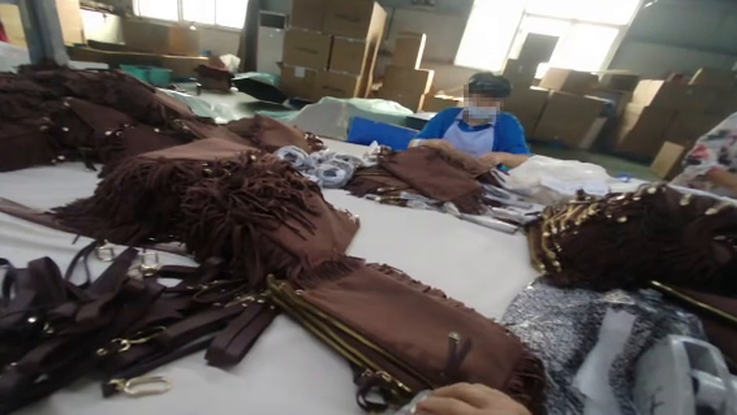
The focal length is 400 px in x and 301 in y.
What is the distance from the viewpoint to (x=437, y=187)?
1.15 m

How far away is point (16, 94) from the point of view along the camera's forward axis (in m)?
1.03

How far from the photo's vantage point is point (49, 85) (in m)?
1.08

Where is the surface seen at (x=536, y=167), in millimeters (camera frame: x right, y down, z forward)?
(600, -187, 1430)

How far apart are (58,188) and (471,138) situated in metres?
1.48

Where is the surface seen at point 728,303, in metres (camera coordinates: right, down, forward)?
(0.656, 0.233, 0.711)

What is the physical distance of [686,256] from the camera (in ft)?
2.39

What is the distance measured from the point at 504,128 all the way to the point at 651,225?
3.840ft

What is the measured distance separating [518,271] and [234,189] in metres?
0.62

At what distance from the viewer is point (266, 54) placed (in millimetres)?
7464

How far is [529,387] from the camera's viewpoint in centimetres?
47.2

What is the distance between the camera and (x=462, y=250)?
94.3 cm

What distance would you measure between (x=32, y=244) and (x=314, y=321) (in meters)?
0.52

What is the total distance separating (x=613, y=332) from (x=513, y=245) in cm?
41.1

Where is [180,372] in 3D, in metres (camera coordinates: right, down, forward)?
(-0.215, 0.252, 0.464)

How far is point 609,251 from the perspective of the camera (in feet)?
2.53

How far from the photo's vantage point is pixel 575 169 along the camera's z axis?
4.720ft
